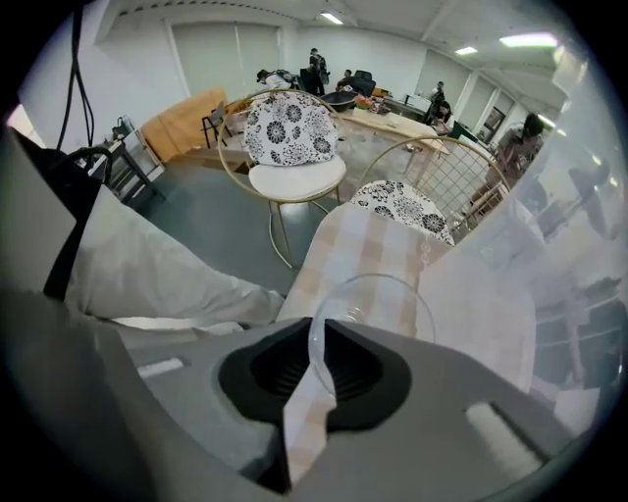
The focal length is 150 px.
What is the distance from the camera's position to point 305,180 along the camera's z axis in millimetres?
552

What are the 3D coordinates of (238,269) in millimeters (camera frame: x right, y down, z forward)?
(-527, 150, 910)

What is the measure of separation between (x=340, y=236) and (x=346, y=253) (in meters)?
0.03

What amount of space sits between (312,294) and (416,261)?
164mm

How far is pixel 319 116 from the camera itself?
543mm

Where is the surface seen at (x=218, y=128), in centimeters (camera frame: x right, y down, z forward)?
(-183.2, -216.1, 197.9)

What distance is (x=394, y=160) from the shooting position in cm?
202.2

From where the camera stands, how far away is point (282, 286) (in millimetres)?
875

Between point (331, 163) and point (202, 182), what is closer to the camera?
point (331, 163)

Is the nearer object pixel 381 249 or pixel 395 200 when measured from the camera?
pixel 381 249

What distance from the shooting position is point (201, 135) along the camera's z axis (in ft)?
6.55

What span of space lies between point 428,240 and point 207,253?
124.0 centimetres

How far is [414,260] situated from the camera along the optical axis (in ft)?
0.67

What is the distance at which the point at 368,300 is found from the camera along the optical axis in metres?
0.18

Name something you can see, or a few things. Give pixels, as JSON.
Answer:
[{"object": "clear plastic cup", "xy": [378, 308]}]

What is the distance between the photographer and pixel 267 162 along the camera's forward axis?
1.818 ft

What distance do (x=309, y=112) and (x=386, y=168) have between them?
1.85 m

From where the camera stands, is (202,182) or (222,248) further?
(202,182)
